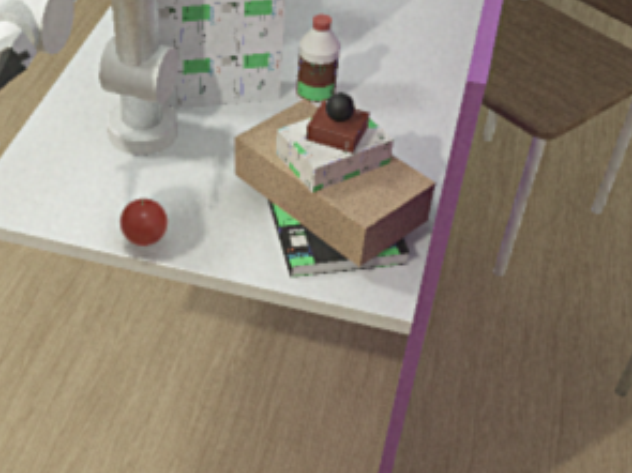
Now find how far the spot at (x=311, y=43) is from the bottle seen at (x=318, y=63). roughly 0.03 m
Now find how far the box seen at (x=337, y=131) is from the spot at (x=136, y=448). roughly 1.01 m
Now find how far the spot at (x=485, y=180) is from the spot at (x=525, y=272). roughly 0.35 m
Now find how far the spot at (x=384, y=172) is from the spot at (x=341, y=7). roughly 0.60 m
